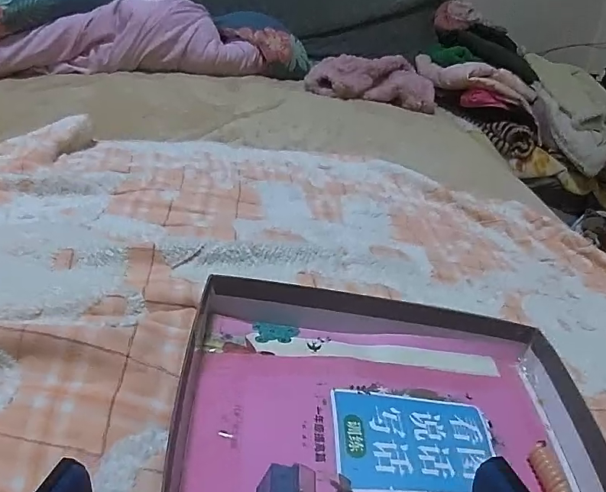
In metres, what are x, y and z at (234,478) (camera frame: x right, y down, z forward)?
(-0.039, 0.133, 0.244)

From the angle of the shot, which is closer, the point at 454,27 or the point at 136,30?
the point at 136,30

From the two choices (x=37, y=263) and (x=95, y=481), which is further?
(x=37, y=263)

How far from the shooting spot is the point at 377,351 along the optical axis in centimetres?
37.5

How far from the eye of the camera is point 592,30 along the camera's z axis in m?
1.952

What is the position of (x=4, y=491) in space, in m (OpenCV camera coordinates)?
(-0.167, 0.129, 0.196)

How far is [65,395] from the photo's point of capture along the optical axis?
0.263 metres

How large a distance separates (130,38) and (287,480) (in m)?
1.344

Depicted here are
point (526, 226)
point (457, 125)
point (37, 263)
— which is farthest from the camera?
point (457, 125)

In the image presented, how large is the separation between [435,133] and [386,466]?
3.577ft

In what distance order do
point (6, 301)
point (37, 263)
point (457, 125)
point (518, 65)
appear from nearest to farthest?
1. point (6, 301)
2. point (37, 263)
3. point (457, 125)
4. point (518, 65)

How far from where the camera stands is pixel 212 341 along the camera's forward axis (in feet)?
1.130

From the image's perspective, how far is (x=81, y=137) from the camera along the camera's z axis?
65.3 centimetres

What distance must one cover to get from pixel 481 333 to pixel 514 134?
1.370 metres

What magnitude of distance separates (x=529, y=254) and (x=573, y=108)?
49.97 inches

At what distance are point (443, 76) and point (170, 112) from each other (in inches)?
46.37

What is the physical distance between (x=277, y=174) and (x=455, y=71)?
4.093 ft

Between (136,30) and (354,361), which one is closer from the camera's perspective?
(354,361)

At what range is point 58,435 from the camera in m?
0.238

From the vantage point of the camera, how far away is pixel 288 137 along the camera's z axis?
88.7cm

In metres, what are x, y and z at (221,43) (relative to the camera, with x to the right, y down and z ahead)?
(-0.242, -0.641, 1.364)

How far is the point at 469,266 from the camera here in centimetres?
56.6

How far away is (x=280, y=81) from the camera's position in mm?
1430
